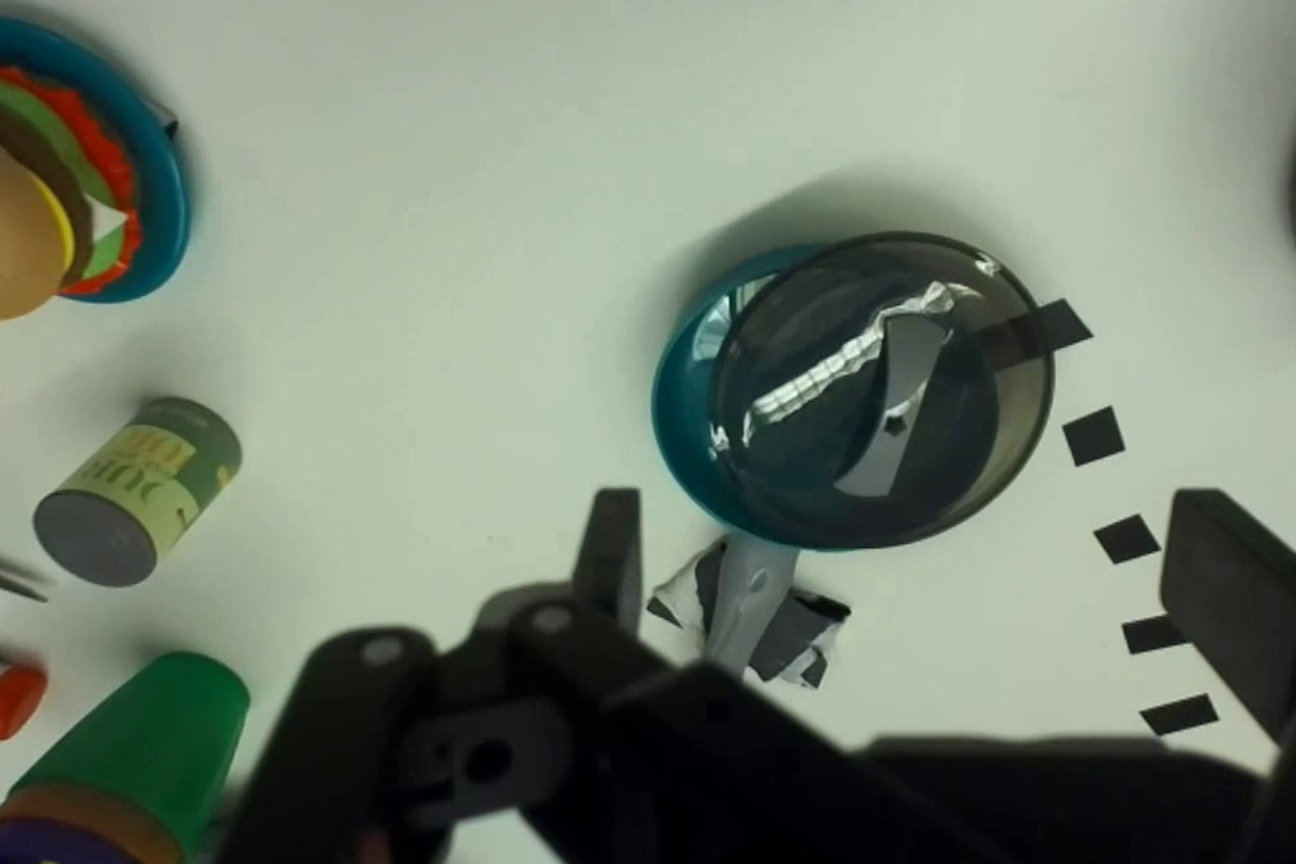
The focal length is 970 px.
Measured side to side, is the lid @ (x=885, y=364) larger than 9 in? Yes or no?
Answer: No
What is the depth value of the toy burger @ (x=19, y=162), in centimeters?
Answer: 28.3 cm
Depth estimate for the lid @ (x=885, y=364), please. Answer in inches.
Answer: 11.4 in
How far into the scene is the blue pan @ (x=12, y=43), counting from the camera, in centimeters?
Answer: 30.3 cm
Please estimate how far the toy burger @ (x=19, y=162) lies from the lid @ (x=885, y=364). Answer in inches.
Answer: 10.2 in
